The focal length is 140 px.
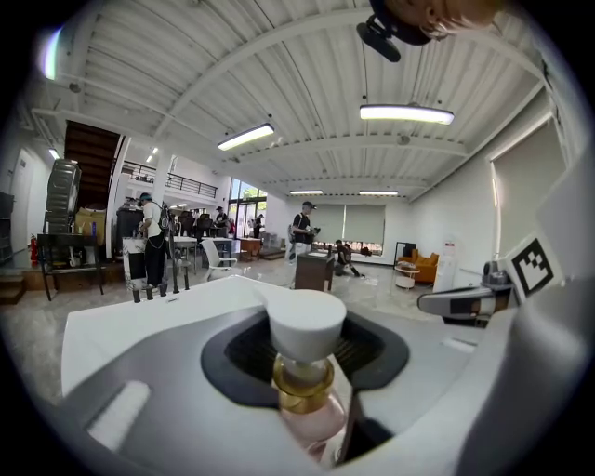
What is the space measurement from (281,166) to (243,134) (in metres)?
1.802

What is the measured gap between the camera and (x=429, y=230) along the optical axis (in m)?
3.334

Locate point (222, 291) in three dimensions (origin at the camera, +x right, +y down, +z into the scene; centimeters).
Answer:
(-68.0, 48.6, 111.2)

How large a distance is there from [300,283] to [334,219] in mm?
3920

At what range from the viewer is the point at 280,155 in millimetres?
2610

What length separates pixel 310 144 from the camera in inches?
91.37

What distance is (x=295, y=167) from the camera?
3.539m

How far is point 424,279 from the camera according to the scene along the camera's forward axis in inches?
109.83

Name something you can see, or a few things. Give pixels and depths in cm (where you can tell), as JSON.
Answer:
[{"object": "high ribbed white ceiling", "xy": [278, 75]}, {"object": "staircase", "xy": [94, 153]}, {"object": "orange armchair", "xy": [426, 268], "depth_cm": 276.0}]

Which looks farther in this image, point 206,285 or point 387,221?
point 387,221

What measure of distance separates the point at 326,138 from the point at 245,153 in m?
1.881

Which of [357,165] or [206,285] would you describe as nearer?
[206,285]

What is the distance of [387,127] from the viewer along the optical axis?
164.8 centimetres

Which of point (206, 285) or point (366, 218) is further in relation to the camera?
point (366, 218)

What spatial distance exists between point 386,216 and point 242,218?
5.636m

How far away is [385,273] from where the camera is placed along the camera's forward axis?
3.909 meters

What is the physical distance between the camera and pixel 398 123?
1.480 metres

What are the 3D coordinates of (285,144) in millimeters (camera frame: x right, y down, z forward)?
(-265, -1856, 2506)
